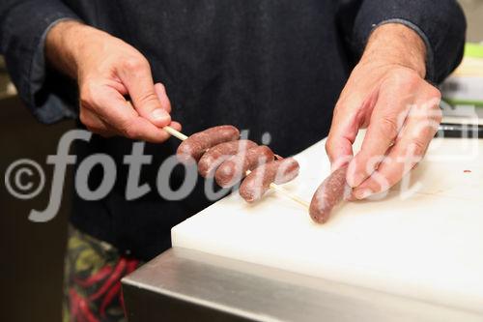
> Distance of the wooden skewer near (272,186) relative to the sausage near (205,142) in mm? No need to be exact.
74 mm.
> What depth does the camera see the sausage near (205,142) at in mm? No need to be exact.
822 mm.
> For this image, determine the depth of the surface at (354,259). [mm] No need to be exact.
716 mm.
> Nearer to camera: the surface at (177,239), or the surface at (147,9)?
The surface at (177,239).
